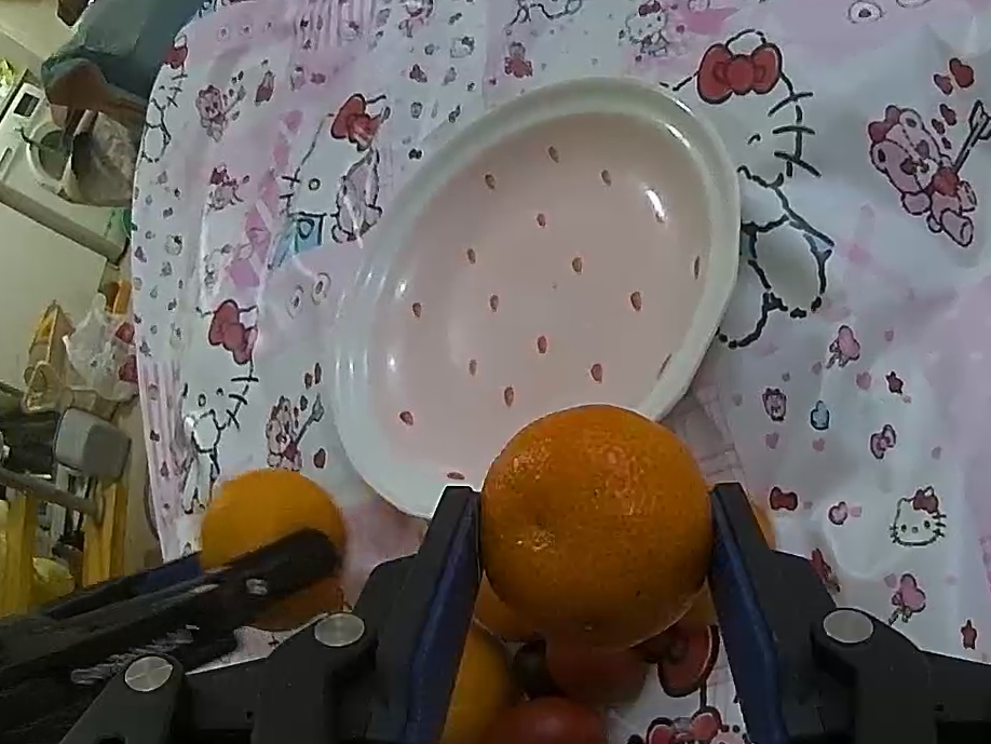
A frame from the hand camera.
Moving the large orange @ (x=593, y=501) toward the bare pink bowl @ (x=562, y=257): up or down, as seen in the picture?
up
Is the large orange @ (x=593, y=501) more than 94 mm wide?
Nope
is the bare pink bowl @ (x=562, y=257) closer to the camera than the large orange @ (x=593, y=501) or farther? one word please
farther
